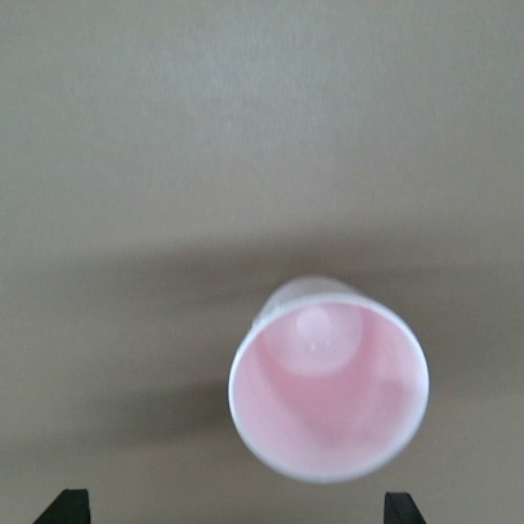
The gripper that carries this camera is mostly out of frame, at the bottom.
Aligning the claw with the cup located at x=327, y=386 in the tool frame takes 0.040 meters right and 0.015 meters up.
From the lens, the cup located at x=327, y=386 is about 0.265 meters away.
